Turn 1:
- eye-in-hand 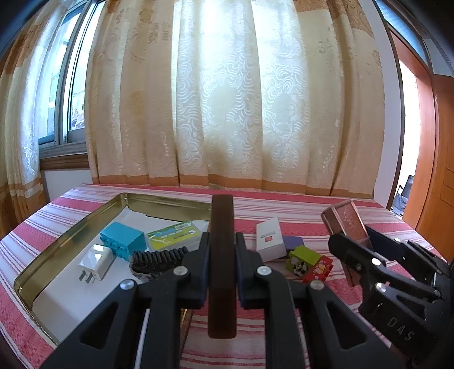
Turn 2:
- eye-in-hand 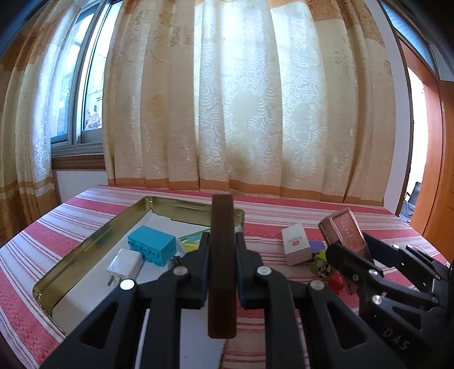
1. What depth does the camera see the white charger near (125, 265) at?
approx. 17.7 cm
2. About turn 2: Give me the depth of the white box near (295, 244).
approx. 24.5 cm
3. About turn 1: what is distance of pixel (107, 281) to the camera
approx. 16.3 cm
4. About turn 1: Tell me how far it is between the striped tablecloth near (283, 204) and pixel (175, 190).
approx. 30.2 cm
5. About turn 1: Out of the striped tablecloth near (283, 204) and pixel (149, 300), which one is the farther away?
the striped tablecloth near (283, 204)
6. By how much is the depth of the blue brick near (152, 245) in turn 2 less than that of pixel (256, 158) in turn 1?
26.1 cm
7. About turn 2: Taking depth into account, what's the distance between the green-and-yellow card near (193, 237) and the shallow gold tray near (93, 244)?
approx. 14.8 cm
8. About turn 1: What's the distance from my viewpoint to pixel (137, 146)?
approx. 45.7 cm
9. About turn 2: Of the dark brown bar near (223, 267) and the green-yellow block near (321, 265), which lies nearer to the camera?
the dark brown bar
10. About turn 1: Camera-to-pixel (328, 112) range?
approx. 41.4 cm
